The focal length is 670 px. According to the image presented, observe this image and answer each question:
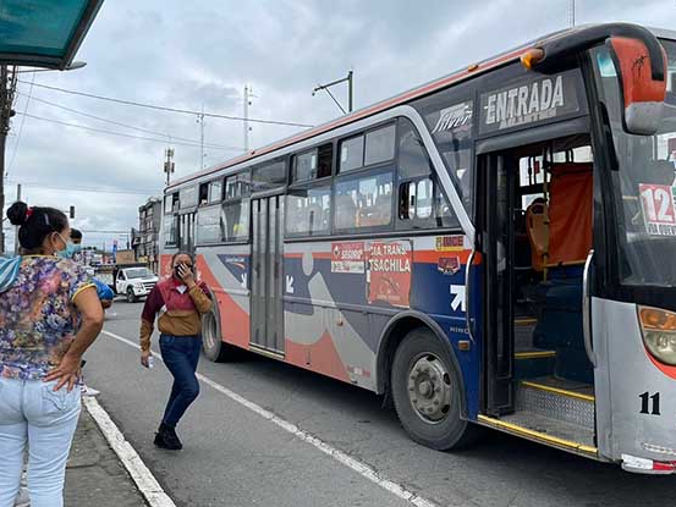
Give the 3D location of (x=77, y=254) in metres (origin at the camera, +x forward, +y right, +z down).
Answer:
(4.53, -1.74, 0.01)

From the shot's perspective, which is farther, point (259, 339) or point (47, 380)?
point (259, 339)

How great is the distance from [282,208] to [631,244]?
5167 mm

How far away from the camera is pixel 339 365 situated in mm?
7216

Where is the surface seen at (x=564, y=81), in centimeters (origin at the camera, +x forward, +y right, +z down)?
(447, 152, -116)

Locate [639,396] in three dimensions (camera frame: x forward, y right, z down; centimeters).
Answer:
(391, 177, 84)

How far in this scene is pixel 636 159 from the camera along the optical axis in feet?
13.7

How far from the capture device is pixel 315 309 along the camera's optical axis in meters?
7.70

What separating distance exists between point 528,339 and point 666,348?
1851mm

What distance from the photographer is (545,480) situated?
510cm

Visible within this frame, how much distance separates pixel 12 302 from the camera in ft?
10.7

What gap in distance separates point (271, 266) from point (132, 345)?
19.8 feet

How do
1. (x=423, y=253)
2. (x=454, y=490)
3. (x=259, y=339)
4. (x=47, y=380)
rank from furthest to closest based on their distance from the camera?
1. (x=259, y=339)
2. (x=423, y=253)
3. (x=454, y=490)
4. (x=47, y=380)

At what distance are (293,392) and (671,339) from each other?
536 centimetres

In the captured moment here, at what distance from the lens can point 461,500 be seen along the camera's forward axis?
4691 mm

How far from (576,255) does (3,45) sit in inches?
201

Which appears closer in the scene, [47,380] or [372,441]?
[47,380]

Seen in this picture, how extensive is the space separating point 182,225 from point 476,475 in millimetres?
8613

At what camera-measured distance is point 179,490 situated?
198 inches

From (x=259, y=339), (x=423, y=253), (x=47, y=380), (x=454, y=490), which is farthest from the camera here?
(x=259, y=339)

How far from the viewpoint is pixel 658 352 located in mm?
3889

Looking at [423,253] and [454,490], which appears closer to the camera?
[454,490]

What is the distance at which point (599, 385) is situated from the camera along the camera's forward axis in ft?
13.6
